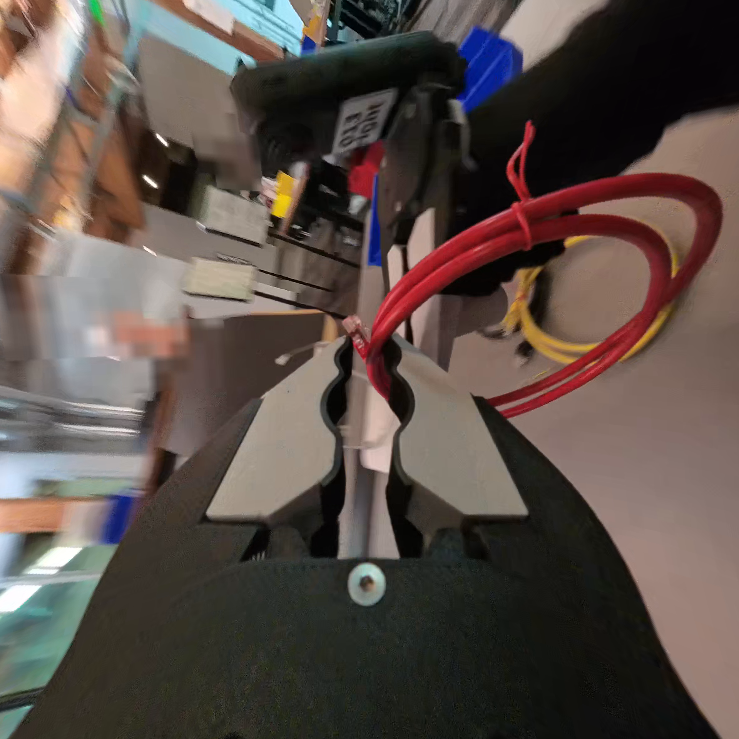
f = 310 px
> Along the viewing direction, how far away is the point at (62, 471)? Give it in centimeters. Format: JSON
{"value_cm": 307.6}
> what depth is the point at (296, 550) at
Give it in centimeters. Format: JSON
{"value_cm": 5.6}
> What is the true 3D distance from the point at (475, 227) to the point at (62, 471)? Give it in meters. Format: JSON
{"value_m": 4.413}
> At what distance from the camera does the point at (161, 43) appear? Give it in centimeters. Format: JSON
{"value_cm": 469.4}
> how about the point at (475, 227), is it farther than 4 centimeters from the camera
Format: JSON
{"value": true}
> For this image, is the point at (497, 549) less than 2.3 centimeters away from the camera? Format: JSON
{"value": false}
